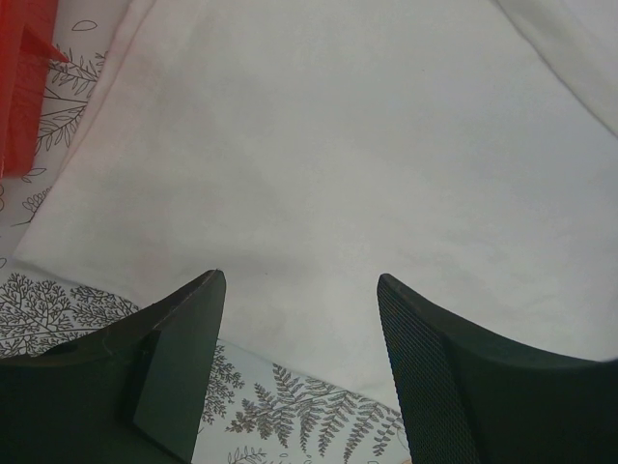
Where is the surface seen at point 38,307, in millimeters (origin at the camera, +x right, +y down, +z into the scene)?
(-137, 38, 195)

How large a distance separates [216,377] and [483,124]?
8.82 inches

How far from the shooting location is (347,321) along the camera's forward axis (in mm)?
232

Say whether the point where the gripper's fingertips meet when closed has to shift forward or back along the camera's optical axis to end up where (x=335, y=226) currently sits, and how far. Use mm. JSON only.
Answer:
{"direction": "forward", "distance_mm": 74}

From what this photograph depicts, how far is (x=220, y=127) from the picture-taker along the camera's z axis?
20.4 cm

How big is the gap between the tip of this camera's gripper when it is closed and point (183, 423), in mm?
65

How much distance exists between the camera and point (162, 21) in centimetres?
19.1

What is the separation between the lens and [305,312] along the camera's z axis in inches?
8.88

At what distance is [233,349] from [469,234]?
163 millimetres

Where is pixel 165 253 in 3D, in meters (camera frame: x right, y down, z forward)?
(-0.074, 0.010, 0.205)

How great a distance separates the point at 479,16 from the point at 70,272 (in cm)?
27.7

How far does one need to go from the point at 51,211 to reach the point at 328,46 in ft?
0.56

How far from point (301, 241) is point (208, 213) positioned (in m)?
0.06

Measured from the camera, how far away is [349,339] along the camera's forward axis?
0.23m

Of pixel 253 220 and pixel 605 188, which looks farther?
pixel 605 188

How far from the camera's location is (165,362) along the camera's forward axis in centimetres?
8.9

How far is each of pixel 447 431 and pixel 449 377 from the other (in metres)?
0.01

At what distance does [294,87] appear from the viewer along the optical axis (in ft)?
0.69

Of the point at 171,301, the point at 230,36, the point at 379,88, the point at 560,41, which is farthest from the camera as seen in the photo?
the point at 560,41

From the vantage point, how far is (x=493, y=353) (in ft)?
0.24

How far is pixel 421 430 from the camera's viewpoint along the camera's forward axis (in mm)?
94

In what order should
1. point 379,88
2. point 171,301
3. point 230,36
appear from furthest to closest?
point 379,88 → point 230,36 → point 171,301

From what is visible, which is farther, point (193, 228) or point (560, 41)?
point (560, 41)

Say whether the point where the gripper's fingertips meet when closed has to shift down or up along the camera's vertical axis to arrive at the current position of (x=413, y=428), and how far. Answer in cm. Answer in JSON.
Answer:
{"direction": "down", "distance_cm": 3.3}

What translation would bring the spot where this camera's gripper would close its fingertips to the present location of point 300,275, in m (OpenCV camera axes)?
(0.001, 0.006, 0.073)

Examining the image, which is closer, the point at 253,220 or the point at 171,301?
the point at 171,301

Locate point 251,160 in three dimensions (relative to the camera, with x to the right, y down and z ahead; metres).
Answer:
(-0.028, -0.041, 0.209)
